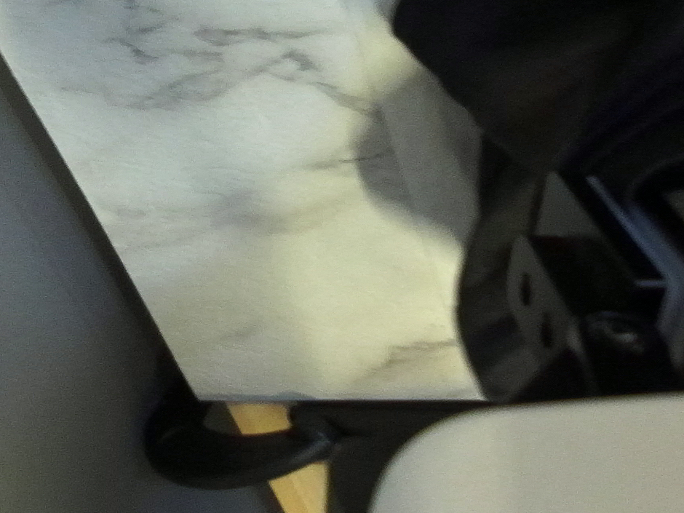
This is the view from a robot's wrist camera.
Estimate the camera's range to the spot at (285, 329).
The camera is 38.9 cm from the spot at (285, 329).

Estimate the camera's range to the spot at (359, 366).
The camera is 39.2 cm from the spot at (359, 366).

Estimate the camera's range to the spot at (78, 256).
The camera is 39.6 cm from the spot at (78, 256).

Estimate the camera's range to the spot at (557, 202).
The camera is 14.9 cm from the spot at (557, 202).

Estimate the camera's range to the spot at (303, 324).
The camera is 38.3 cm from the spot at (303, 324).

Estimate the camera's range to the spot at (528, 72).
The camera is 23.3 cm from the spot at (528, 72).

